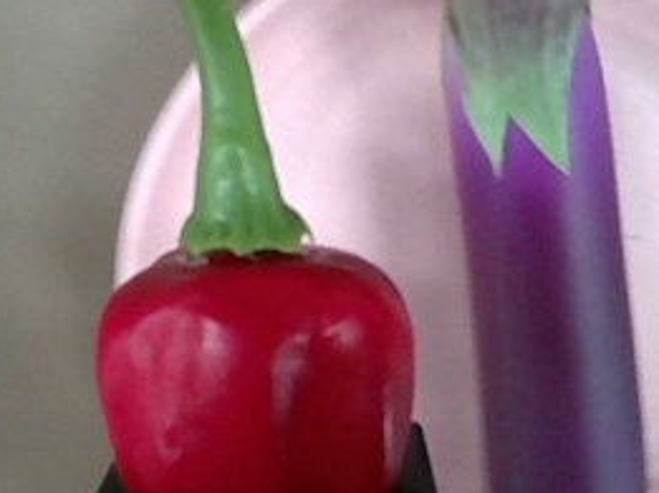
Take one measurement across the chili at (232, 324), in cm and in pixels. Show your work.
True span ≈ 4.0 cm
Edges: (99, 326), (409, 322)
Span in pixels = sqrt((409 - 99)^2 + (326 - 322)^2) = 310 px
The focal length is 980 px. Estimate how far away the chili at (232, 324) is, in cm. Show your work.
Depth = focal length * true span / span in pixels = 980 * 4.0 / 310 = 12.6 cm
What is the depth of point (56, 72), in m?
0.25
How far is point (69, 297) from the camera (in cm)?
27.1
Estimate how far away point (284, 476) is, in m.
0.12
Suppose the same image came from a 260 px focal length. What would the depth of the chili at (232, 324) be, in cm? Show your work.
Depth = focal length * true span / span in pixels = 260 * 4.0 / 310 = 3.4 cm
